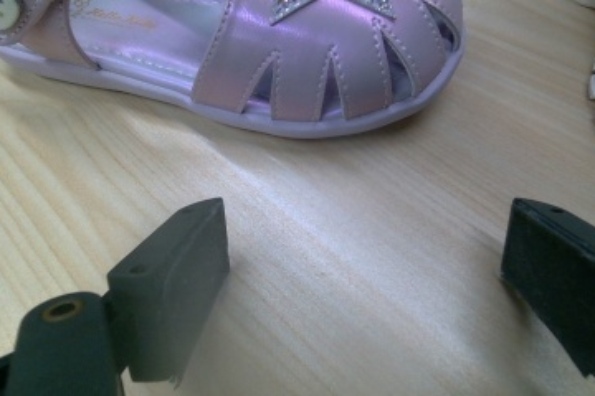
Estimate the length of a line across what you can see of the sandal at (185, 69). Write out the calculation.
Real size ≈ 15.1 cm
Endpoints: (28, 69), (453, 69)
Apparent size = 453 − 28 = 425 px
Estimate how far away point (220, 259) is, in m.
0.087
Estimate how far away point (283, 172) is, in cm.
11.9
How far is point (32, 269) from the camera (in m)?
0.104
